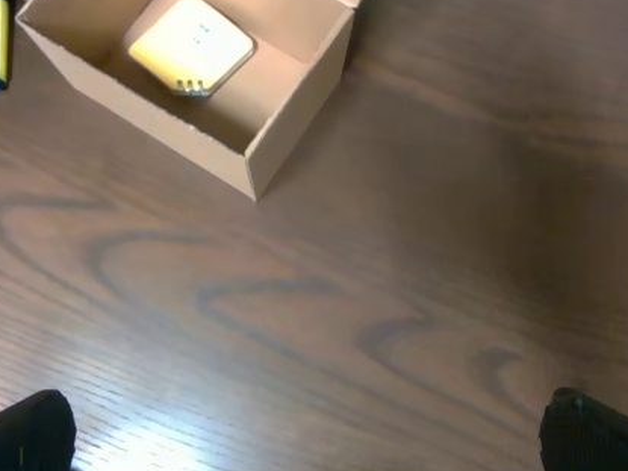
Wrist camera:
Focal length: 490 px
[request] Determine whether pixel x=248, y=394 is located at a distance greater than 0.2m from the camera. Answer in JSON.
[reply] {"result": true}
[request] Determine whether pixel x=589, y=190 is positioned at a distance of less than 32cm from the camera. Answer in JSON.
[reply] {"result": false}
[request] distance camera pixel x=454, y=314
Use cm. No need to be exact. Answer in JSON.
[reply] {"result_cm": 40}
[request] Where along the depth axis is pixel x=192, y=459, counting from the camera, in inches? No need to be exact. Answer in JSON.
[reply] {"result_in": 14}
